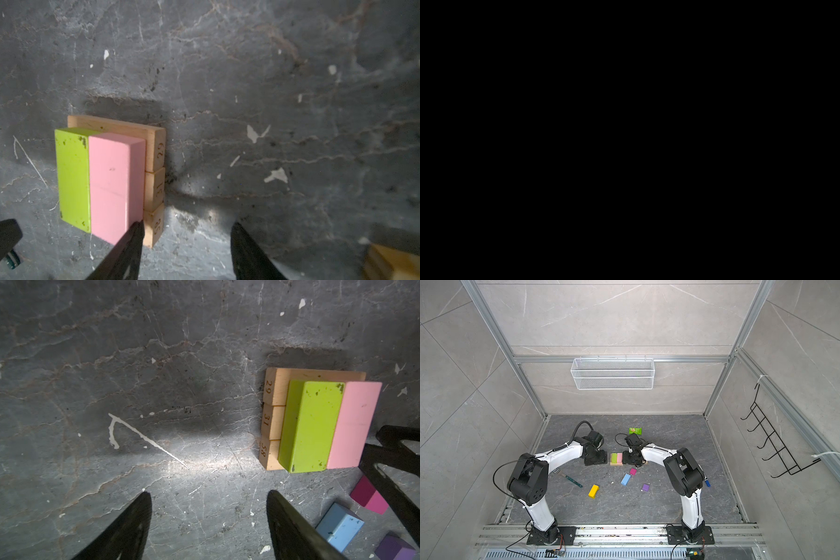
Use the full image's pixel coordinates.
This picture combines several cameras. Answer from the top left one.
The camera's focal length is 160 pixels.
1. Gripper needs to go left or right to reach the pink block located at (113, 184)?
My answer: left.
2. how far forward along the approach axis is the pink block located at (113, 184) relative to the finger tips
I'd say 0.2 inches.
